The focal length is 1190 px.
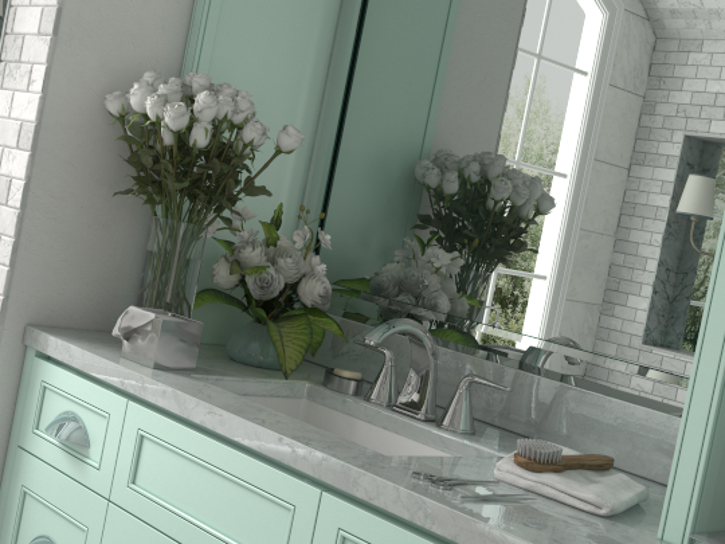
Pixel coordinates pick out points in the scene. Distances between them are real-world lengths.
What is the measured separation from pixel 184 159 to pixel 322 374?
2.16 feet

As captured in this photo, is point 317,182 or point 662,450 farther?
point 317,182

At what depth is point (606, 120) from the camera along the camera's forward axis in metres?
2.52

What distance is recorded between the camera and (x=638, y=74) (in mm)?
2476

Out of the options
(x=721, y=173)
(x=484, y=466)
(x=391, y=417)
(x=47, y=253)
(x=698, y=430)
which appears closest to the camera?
(x=698, y=430)

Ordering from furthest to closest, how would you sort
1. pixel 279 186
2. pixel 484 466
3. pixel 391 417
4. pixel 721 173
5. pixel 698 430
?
pixel 279 186
pixel 391 417
pixel 721 173
pixel 484 466
pixel 698 430

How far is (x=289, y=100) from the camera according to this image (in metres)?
3.07

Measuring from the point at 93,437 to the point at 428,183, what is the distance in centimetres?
99

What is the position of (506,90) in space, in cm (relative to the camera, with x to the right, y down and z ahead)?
(33, -41, 272)

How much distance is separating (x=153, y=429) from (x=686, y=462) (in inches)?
40.3

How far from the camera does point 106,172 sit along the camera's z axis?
2798 millimetres

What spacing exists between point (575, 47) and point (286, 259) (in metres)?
0.80

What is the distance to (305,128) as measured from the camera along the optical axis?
312cm

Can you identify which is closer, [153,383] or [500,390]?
[153,383]

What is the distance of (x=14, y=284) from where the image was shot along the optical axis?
268 centimetres

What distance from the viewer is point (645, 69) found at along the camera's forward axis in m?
2.47

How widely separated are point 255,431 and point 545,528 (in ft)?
1.87

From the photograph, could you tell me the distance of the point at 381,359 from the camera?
9.48ft

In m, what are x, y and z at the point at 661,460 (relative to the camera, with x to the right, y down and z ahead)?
(0.57, 0.36, 2.34)

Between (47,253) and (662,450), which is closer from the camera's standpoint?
(662,450)

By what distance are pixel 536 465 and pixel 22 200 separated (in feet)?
4.34

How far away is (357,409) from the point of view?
261 cm

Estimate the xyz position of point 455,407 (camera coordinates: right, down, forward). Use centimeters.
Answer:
(19, 28, 246)
